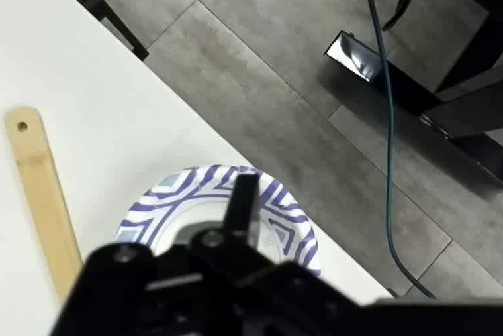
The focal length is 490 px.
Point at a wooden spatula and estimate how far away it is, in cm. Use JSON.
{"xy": [44, 198], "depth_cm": 36.8}
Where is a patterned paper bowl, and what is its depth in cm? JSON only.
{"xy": [294, 230], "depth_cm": 36.0}
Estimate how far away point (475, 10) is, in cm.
133.3
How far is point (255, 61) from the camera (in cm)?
126.4
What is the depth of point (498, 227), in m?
1.295
